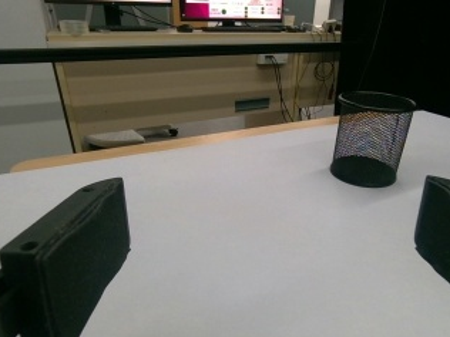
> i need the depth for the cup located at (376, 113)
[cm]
Approximately 33.1 centimeters.
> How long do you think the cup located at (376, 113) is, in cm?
Approximately 12.5 centimeters.
